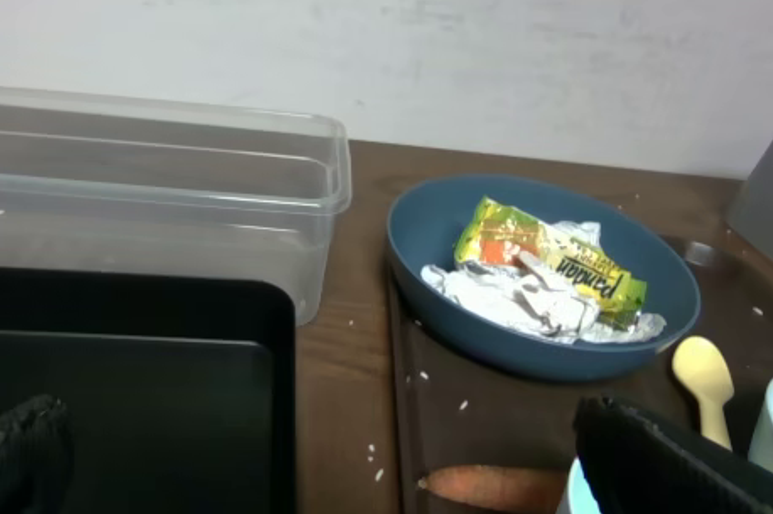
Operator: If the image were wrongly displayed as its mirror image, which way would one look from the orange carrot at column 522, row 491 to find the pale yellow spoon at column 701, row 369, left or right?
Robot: left
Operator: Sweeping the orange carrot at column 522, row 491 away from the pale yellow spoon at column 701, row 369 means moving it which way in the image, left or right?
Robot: left
